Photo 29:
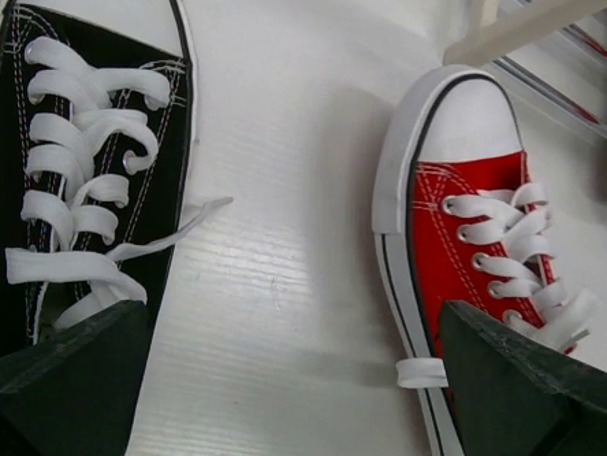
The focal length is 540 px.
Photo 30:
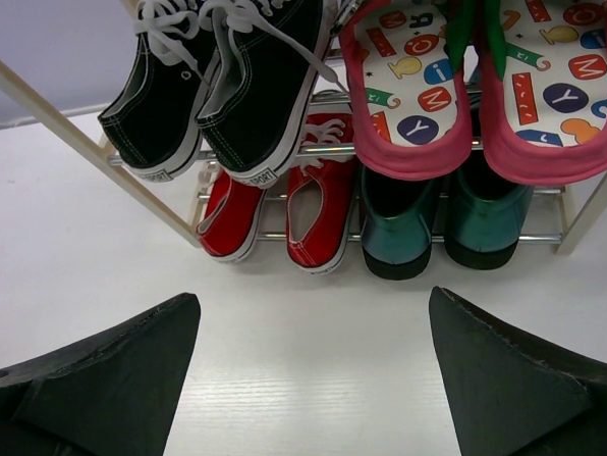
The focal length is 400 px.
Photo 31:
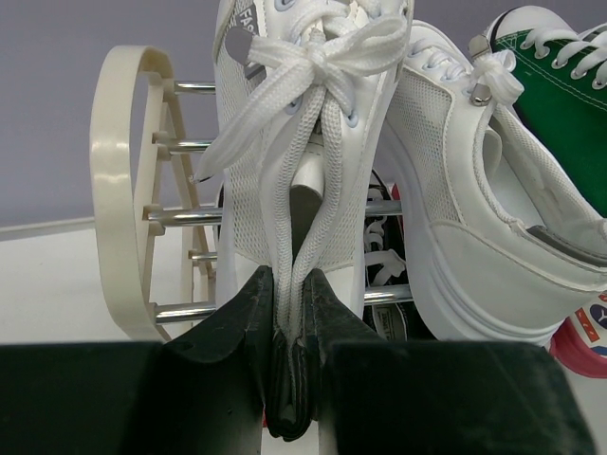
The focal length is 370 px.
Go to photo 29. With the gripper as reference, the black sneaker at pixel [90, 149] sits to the left.
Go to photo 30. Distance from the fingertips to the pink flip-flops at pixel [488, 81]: 221 millimetres.
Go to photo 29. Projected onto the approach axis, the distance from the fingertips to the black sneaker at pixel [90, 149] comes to 69 millimetres.
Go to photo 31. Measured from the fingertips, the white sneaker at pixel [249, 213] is 30 millimetres away.
